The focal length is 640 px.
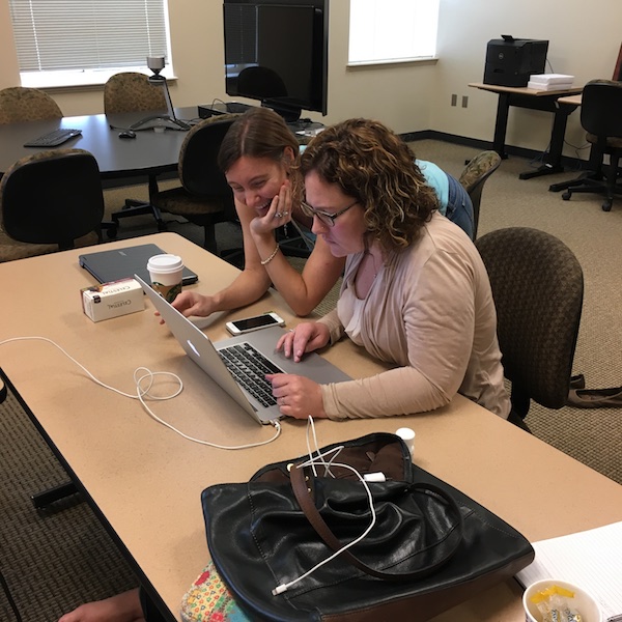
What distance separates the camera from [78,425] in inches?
46.8

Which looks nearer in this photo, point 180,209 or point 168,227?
point 180,209

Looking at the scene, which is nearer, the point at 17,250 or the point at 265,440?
the point at 265,440

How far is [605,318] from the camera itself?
317 cm

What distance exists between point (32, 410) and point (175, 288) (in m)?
0.46

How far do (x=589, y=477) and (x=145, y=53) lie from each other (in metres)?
5.06

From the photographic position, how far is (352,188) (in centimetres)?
120

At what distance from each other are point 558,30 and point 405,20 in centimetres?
157

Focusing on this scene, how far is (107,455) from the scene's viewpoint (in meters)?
1.11

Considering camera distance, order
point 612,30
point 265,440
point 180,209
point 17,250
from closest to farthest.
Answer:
point 265,440 < point 17,250 < point 180,209 < point 612,30

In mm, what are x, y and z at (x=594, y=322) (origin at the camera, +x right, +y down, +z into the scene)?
(1387, 58, 3127)

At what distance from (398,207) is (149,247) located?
1.03 metres

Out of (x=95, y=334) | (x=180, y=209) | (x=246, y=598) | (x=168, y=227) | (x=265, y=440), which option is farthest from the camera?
(x=168, y=227)

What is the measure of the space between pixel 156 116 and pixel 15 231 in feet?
4.95

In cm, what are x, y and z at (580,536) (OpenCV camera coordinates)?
(38, 32, 91)

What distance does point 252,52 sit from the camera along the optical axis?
3.84 metres

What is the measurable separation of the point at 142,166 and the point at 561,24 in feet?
14.2

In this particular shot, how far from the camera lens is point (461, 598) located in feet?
2.53

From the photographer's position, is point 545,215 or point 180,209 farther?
point 545,215

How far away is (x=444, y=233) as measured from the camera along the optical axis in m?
1.23

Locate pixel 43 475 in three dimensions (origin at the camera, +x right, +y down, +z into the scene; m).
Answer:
(-0.90, 0.55, 2.15)

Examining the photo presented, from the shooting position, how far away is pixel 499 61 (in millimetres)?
5477

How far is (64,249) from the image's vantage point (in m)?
2.86
